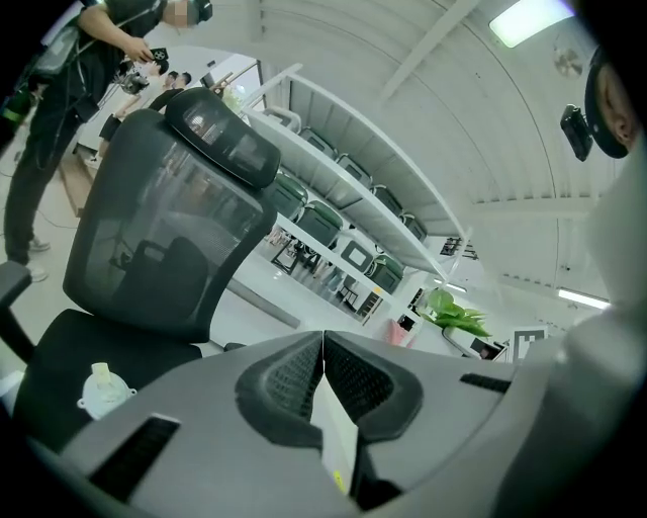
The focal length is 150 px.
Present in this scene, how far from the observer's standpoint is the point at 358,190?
2.905 feet

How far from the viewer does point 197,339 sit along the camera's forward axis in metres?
0.398

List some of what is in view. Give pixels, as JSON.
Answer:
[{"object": "lamp panel", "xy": [527, 18]}]

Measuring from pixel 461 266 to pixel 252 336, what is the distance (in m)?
5.940

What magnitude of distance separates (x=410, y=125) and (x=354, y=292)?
3937mm

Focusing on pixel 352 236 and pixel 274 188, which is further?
pixel 352 236

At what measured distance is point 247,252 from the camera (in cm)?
46.1

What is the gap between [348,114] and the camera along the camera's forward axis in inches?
33.71

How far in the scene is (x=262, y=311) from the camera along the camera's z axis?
148.2 centimetres

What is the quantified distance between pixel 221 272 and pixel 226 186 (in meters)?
0.259

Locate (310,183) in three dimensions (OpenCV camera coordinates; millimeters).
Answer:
(-124, -661, 1329)

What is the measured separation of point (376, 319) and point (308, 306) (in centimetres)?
89.9

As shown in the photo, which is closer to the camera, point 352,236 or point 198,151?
point 198,151

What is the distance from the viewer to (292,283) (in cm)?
136.5

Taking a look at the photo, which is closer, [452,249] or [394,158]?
[394,158]

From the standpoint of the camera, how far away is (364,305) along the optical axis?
3.769m

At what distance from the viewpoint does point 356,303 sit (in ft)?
13.793

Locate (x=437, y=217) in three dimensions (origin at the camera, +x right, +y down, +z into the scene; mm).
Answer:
(1074, -367, 1245)
